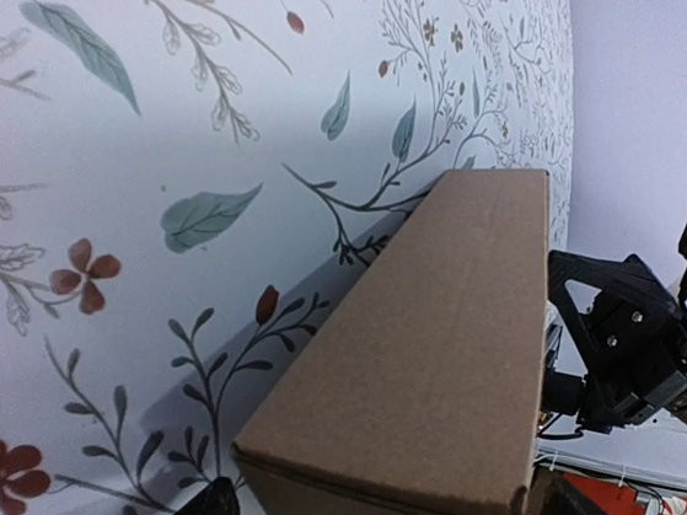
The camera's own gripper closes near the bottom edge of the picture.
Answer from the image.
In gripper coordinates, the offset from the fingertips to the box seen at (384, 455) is 1 millimeter to the left, 30 millimeters up and 10 millimeters back.
